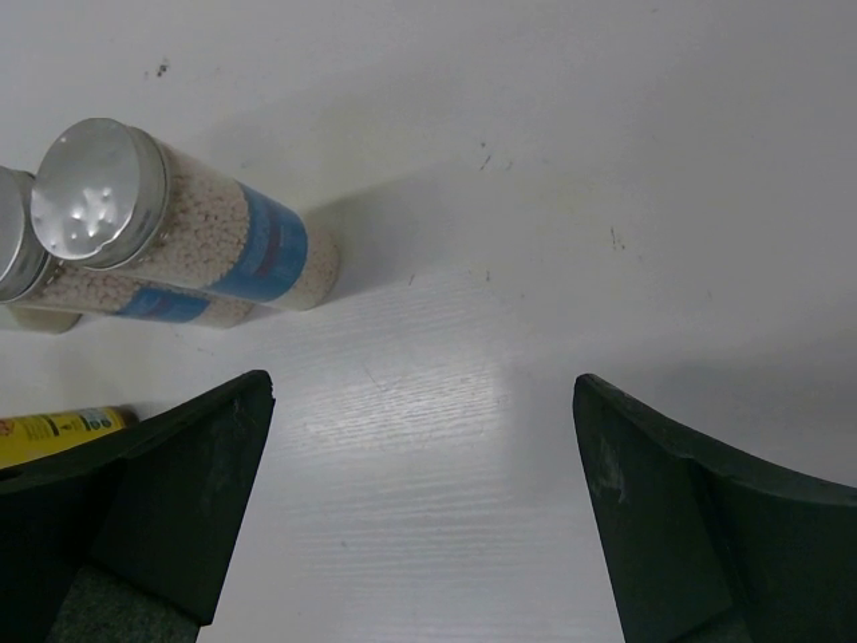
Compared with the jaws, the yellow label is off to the left.
